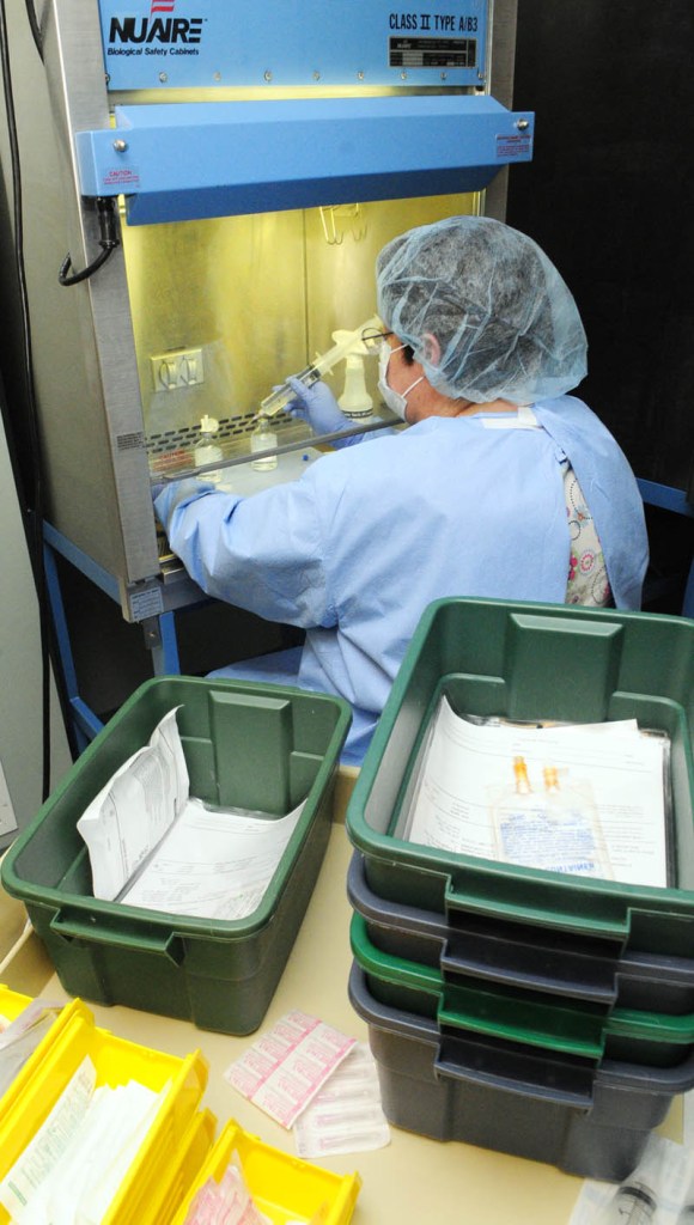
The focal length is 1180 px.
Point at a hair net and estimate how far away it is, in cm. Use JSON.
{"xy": [482, 310], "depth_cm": 165.4}
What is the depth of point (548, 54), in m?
2.102
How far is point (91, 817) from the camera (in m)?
1.229
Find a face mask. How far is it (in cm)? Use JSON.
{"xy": [384, 386], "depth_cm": 183.6}
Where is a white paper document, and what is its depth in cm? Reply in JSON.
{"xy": [545, 797], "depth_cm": 114.9}
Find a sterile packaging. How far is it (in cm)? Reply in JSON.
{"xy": [345, 1111], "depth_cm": 111.8}
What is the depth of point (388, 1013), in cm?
104.4
